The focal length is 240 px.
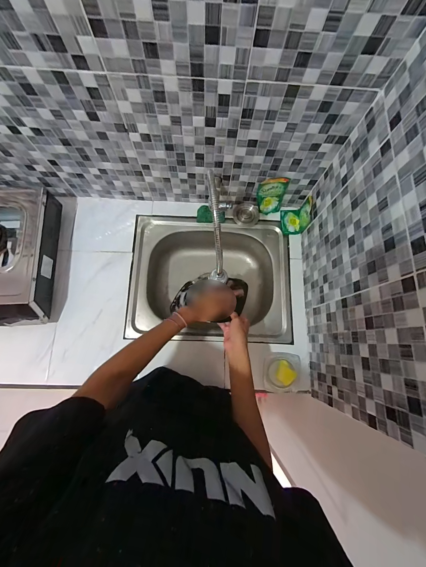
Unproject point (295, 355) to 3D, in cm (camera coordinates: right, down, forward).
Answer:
(24.0, 21.1, 69.6)

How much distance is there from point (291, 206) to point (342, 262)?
33.4 cm

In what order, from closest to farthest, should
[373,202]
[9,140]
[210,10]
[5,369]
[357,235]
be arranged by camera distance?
[210,10] < [373,202] < [357,235] < [9,140] < [5,369]

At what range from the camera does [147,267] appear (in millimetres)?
761

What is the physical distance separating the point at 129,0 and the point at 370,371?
69.0 cm

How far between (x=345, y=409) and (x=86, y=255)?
801mm

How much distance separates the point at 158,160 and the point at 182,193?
0.466 feet

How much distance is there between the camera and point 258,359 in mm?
690

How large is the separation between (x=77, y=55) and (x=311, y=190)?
61.7 cm

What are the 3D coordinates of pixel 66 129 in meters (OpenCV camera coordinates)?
(-0.327, -0.345, 0.533)

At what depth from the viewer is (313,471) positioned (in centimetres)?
67.0

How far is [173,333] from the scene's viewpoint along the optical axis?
20.58 inches

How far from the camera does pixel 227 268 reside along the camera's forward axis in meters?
0.89

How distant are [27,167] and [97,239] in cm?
25.2

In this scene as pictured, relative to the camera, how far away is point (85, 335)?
684 millimetres

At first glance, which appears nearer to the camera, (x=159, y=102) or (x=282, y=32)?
(x=282, y=32)

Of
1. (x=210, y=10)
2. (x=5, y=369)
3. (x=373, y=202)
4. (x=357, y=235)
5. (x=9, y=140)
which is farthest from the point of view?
(x=5, y=369)

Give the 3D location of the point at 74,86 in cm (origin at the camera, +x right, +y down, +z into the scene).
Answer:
(-25.6, -36.4, 44.1)

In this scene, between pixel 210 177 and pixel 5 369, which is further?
pixel 5 369

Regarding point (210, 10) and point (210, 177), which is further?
point (210, 177)

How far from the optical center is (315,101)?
45.4cm

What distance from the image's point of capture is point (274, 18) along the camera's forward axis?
340 mm

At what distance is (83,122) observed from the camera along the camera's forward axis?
0.52 m
